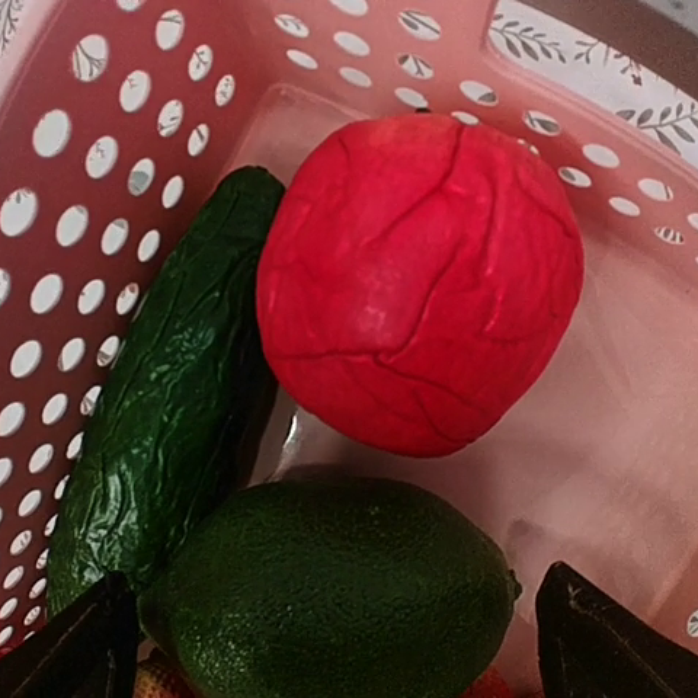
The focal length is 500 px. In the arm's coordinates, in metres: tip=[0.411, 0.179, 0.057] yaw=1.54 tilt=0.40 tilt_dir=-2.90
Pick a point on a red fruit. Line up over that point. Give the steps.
Red fruit: at (419, 291)
Spot straight below the gripper: (335, 599)
Offset right in the picture ≈ 0.015 m
Offset up in the picture ≈ 0.060 m
Picture right, in the arm's axes = (cos(yaw), sin(yaw)) = (cos(1.54), sin(1.54)) = (0.031, 1.000)
Picture up, in the arm's axes = (-sin(yaw), cos(yaw)) = (-1.000, 0.031)
Move = offset right × picture right + offset up × picture up = 0.015 × (0.031, 1.000) + 0.060 × (-1.000, 0.031) = (-0.060, 0.017) m
New position = tip + move = (0.411, 0.179) + (-0.060, 0.017) = (0.351, 0.196) m
Length of the move = √((-0.060)² + 0.017²) = 0.062 m
Lined up before the move (within 0.02 m)? 0.062 ≥ 0.02, so no
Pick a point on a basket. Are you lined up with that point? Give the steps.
Basket: at (639, 468)
Spot straight below the gripper: (335, 599)
Offset right in the picture ≈ 0.088 m
Offset up in the picture ≈ 0.011 m
Picture right, in the arm's axes = (cos(yaw), sin(yaw)) = (cos(1.54), sin(1.54)) = (0.031, 1.000)
Picture up, in the arm's axes = (-sin(yaw), cos(yaw)) = (-1.000, 0.031)
Move = offset right × picture right + offset up × picture up = 0.088 × (0.031, 1.000) + 0.011 × (-1.000, 0.031) = (-0.008, 0.088) m
New position = tip + move = (0.411, 0.179) + (-0.008, 0.088) = (0.403, 0.267) m
Length of the move = √((-0.008)² + 0.088²) = 0.088 m
Lined up (within 0.02 m)? 0.088 ≥ 0.02, so no
